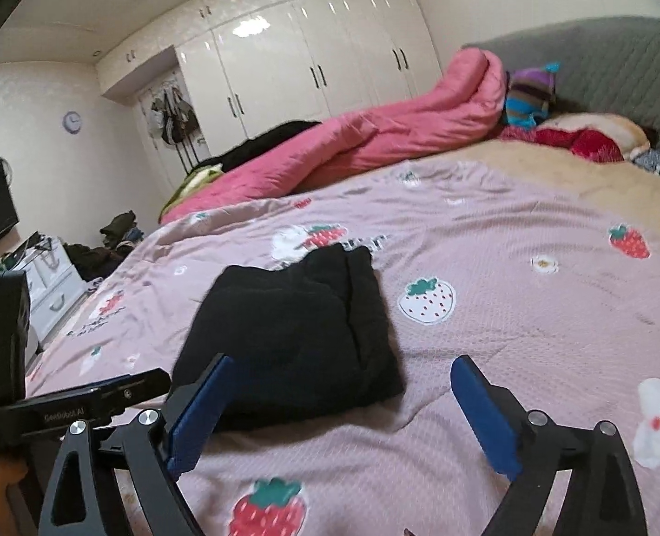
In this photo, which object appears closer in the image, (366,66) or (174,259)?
(174,259)

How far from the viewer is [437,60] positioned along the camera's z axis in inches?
83.52

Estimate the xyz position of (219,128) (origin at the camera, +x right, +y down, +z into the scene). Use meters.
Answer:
(-1.063, -1.329, 2.341)

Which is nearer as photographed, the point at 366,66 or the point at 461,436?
the point at 461,436

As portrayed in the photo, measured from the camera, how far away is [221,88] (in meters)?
2.151

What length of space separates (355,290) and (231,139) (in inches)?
104.54

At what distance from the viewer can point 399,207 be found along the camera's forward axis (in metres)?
0.516

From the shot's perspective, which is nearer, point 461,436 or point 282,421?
point 461,436

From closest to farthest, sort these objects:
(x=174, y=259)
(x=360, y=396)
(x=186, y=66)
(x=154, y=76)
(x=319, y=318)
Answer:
(x=360, y=396) < (x=319, y=318) < (x=174, y=259) < (x=186, y=66) < (x=154, y=76)

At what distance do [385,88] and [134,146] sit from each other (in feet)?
9.356

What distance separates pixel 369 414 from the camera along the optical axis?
0.602 feet

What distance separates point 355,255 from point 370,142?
776mm

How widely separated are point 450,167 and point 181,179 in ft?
10.878

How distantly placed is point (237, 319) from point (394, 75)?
9.223 feet

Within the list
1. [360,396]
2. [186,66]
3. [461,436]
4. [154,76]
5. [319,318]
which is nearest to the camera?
[461,436]

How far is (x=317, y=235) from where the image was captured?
523 millimetres

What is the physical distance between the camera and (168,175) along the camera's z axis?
2994 millimetres

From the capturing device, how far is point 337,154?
94.7 centimetres

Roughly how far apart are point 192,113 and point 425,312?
11.041ft

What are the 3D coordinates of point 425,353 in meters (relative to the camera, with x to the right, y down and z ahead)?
(0.078, 0.069, 0.216)

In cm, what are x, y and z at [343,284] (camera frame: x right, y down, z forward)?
(1.4, 1.6, 28.3)

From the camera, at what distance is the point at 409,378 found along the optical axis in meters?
0.200

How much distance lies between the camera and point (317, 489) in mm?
140
